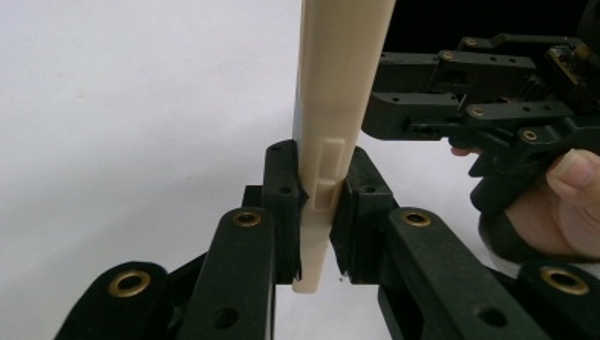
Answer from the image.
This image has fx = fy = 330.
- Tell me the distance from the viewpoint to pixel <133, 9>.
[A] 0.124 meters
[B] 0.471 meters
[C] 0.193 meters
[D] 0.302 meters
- D
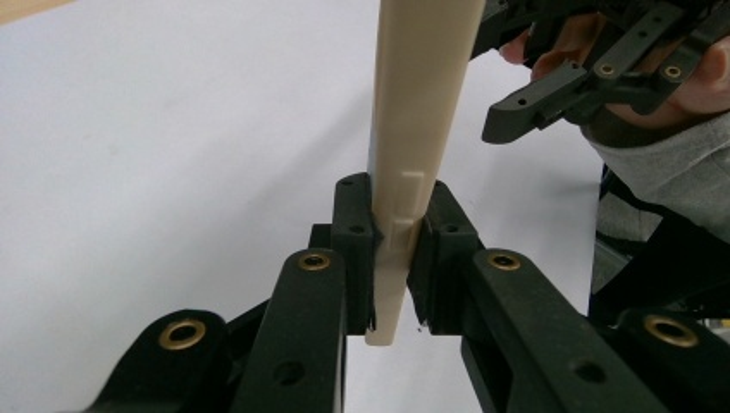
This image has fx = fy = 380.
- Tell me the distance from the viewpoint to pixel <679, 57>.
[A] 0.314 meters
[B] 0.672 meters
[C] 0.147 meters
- C
